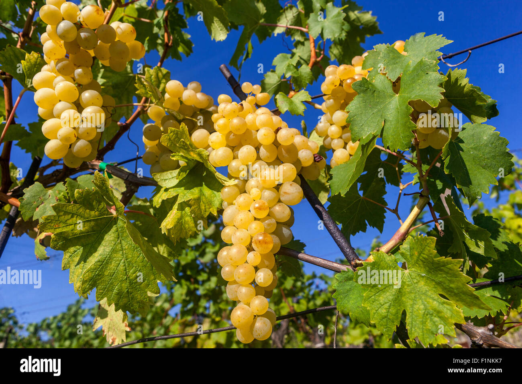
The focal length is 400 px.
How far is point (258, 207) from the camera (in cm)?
32.6
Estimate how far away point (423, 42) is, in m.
0.358
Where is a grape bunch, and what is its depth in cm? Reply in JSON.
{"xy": [252, 191], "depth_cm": 34.1}
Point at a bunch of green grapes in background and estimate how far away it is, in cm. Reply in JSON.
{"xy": [434, 123], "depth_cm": 34.3}
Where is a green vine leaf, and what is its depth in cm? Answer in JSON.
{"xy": [105, 249], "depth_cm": 35.5}
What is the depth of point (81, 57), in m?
0.402
